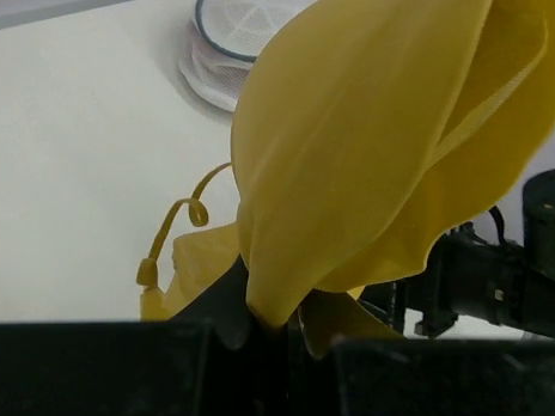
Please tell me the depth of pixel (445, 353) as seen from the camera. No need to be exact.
I'd estimate 3 cm.
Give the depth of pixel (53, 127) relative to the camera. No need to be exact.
Depth: 49 cm.
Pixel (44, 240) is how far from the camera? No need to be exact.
43 cm.
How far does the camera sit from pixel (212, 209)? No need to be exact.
Approximately 52 cm.
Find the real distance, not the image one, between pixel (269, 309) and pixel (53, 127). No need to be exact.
The distance is about 48 cm.
